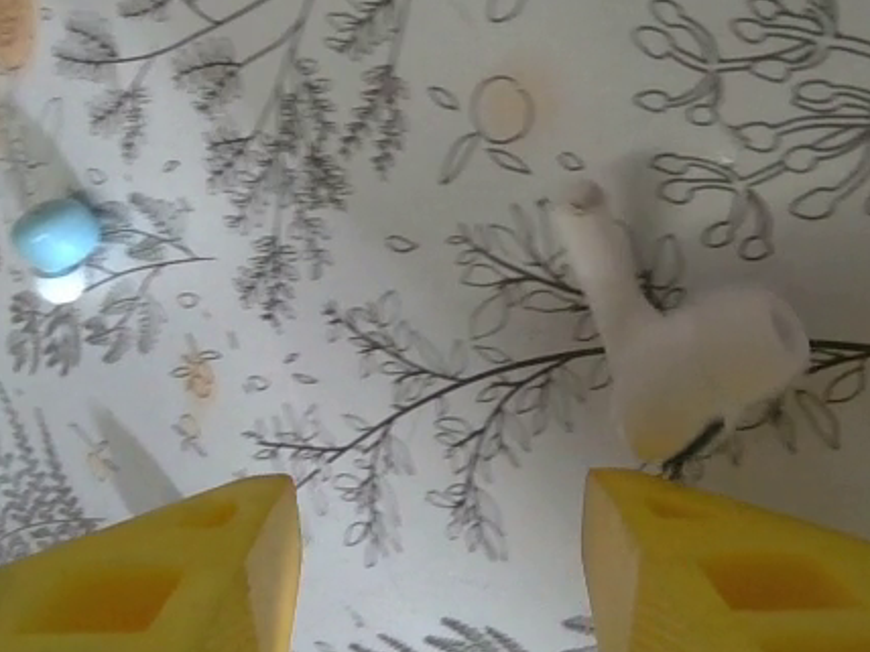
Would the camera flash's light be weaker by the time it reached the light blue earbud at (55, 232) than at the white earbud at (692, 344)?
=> yes
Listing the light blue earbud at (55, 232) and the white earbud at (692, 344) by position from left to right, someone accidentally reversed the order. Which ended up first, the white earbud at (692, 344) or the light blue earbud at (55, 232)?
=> the white earbud
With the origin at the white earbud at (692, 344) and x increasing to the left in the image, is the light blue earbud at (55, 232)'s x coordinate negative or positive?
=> positive
